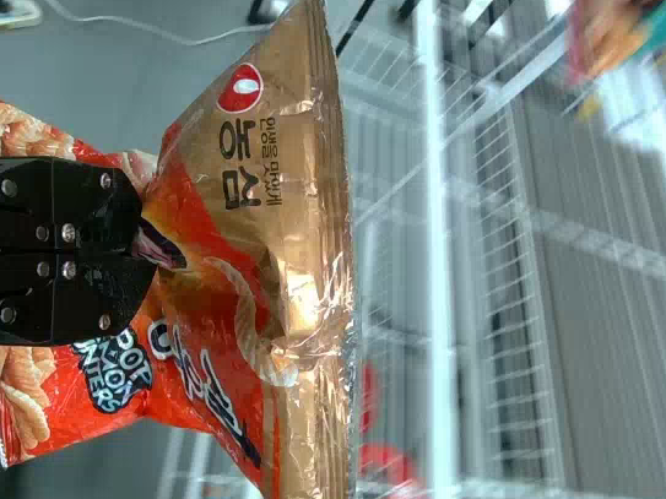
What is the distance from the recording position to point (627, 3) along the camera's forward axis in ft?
1.353

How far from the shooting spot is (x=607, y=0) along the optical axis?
0.416 metres

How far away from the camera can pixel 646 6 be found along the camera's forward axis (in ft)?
1.347

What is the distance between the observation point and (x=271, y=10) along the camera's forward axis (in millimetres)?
1663
